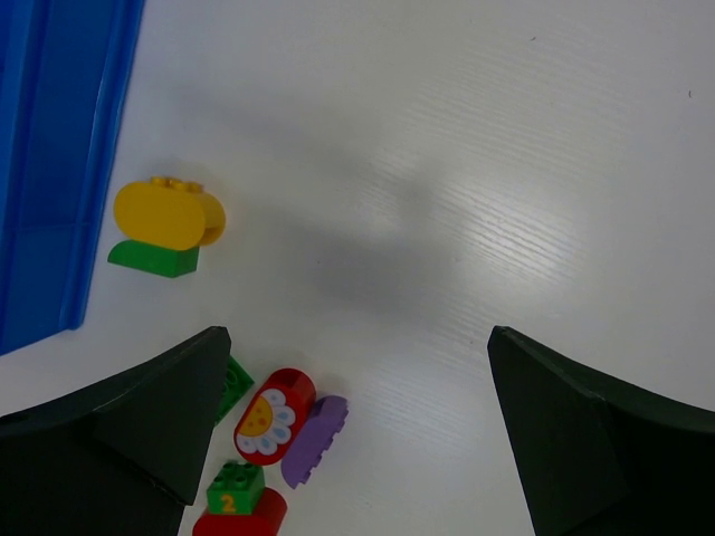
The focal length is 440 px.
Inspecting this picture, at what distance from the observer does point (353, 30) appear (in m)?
0.278

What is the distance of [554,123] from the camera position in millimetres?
274

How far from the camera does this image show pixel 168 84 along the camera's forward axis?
0.296 metres

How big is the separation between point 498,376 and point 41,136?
271mm

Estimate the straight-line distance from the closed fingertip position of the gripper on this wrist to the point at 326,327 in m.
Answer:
0.167

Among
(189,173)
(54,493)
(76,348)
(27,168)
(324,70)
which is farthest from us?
(76,348)

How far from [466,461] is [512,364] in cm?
22.4

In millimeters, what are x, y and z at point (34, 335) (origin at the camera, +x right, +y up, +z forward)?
(-220, -41, 288)

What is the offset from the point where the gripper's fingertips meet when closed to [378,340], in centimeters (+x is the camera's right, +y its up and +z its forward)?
(1.1, -2.5, 16.1)

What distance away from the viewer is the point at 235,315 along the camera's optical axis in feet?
1.046

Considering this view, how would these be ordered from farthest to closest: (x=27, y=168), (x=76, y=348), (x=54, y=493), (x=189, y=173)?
(x=76, y=348) → (x=189, y=173) → (x=27, y=168) → (x=54, y=493)

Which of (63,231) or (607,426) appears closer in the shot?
(607,426)

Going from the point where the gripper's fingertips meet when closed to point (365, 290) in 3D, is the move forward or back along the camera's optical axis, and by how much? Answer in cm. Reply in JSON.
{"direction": "forward", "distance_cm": 15.6}

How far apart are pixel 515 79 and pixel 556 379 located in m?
0.232

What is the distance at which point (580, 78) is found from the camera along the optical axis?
26.8 centimetres

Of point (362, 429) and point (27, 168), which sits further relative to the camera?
point (362, 429)

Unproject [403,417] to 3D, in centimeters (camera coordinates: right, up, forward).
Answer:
(2.8, -10.4, 31.8)

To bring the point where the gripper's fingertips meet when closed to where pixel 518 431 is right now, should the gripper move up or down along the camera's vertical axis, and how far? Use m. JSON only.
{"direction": "down", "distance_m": 0.023}

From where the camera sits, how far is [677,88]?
263 millimetres

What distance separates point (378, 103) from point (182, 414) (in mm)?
232

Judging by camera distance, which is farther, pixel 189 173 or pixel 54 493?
pixel 189 173

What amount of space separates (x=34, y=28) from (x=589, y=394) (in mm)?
289

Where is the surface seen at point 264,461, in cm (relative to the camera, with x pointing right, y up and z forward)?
(-7.0, -13.0, 30.2)

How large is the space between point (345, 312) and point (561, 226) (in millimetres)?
154

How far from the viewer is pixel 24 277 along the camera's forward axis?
0.864ft

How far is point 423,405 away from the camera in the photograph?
315 millimetres

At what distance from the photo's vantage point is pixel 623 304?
0.944 feet
